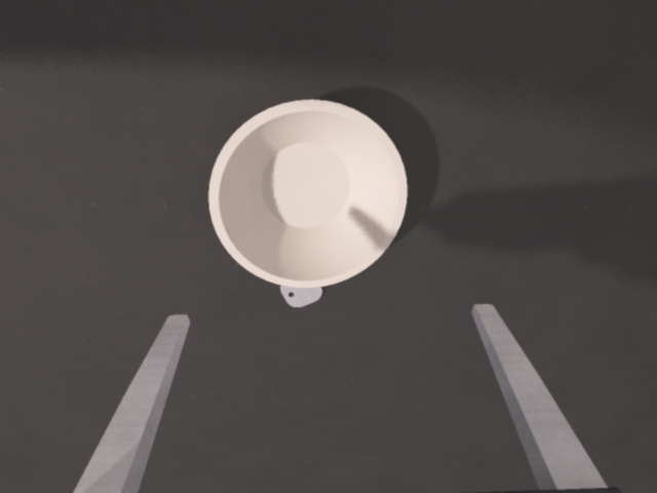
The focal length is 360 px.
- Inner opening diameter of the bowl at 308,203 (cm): 9.2 centimetres
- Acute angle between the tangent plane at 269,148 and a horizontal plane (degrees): 50 degrees
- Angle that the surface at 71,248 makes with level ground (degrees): 0 degrees
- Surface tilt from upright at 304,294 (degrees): 90 degrees
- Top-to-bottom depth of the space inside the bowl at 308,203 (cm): 2.8 centimetres
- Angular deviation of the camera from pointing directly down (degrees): 29 degrees
